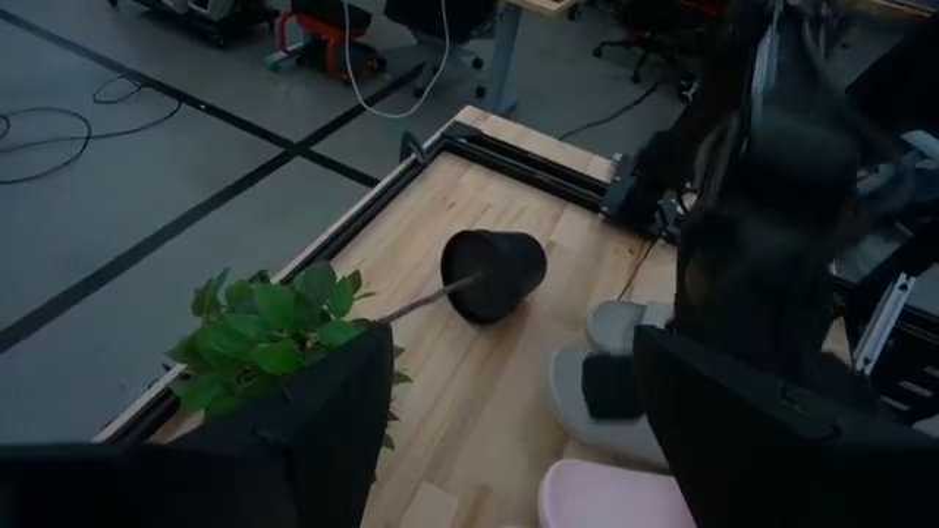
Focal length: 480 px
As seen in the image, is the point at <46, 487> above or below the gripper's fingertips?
below

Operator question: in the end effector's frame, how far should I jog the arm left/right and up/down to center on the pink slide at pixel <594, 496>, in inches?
right by 3.8 inches, down by 10.9 inches

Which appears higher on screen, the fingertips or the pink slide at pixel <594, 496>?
the fingertips

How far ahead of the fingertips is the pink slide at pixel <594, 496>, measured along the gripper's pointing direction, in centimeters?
22.9 centimeters

